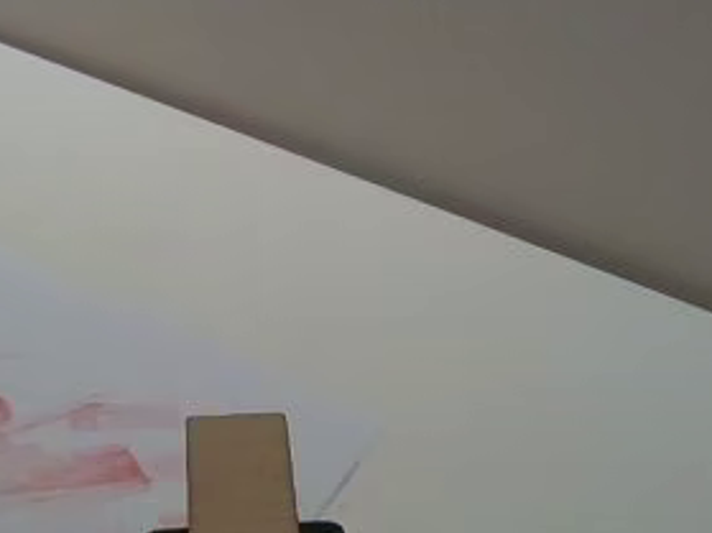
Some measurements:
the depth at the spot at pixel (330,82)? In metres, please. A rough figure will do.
0.43 metres
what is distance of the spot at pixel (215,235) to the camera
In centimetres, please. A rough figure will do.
37 centimetres
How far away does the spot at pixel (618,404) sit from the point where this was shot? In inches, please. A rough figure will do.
13 inches
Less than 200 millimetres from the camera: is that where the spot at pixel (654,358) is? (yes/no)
No
